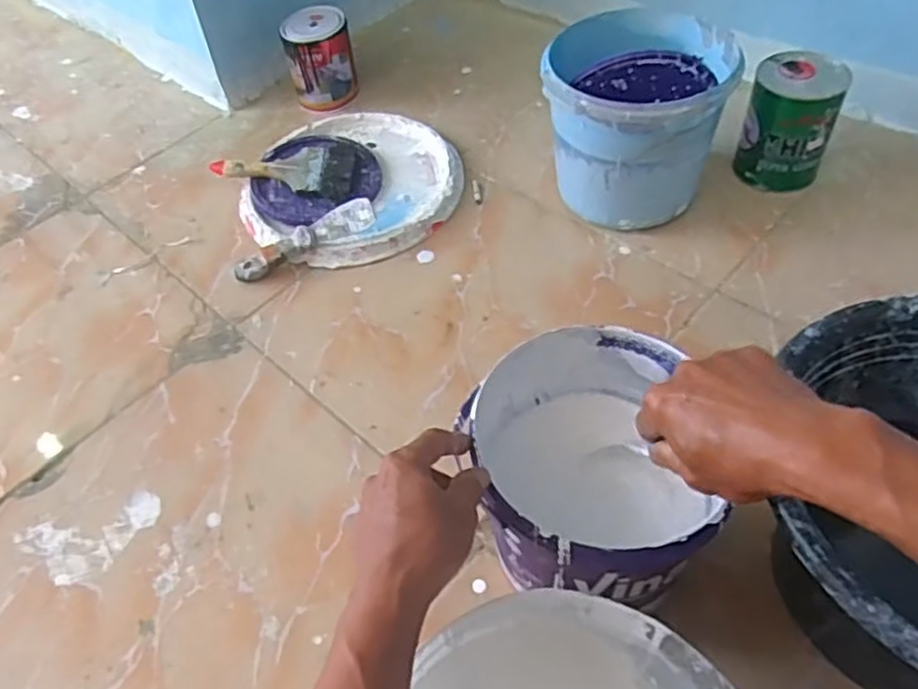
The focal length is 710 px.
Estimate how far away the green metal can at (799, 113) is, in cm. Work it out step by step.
Opposite edges: (813, 52), (760, 189)
True size: about 18.2 cm
Apparent size = sqrt((813 - 760)^2 + (189 - 52)^2) = 147 px
Depth = focal length * true size / apparent size = 710 * 18.2 / 147 = 87.9 cm
